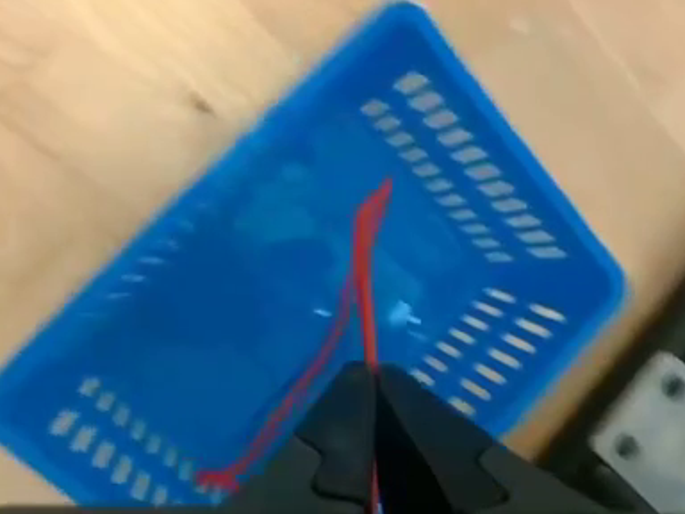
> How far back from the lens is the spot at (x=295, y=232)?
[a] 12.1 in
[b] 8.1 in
b
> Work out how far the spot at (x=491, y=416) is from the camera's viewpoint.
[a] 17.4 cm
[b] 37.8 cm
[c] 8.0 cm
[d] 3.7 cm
a
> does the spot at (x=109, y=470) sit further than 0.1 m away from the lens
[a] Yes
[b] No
a
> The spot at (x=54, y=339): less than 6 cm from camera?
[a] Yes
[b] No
b
